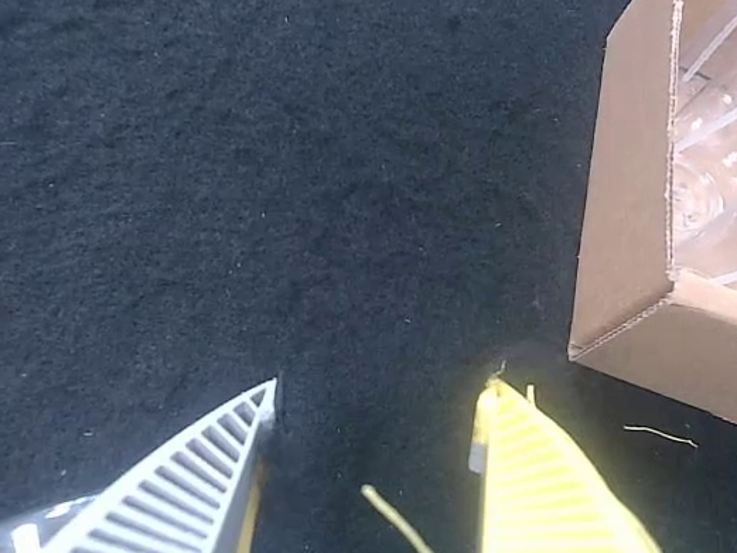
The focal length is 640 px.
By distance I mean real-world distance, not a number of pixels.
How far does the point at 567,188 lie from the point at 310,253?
9.4cm

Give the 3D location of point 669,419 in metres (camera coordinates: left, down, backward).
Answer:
(-0.089, 0.042, -0.194)

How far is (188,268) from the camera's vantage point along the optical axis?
0.178 m

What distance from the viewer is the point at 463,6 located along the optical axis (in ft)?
0.802

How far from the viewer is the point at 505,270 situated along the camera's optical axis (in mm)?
202

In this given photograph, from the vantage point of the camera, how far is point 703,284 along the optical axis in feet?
0.503

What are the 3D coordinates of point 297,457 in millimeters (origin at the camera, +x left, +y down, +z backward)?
(18, 47, -164)

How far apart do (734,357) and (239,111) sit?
0.156 meters

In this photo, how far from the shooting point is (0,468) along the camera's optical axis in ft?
0.484

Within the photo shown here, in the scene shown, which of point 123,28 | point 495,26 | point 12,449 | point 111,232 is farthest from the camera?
point 495,26

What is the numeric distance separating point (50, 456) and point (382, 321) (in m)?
0.092

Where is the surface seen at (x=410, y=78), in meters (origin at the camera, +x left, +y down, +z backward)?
(-0.015, -0.069, -0.224)

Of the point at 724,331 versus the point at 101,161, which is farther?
the point at 101,161

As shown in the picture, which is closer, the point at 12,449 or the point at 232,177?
the point at 12,449

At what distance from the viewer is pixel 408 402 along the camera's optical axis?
6.98 inches

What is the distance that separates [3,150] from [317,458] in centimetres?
12.2

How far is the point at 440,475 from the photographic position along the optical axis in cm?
17.1

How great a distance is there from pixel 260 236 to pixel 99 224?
44 mm

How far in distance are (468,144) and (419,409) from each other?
93 millimetres

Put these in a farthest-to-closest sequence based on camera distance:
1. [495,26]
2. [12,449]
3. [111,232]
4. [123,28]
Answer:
[495,26] > [123,28] > [111,232] > [12,449]

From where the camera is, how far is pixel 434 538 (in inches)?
6.48

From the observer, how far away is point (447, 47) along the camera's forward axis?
0.234 meters
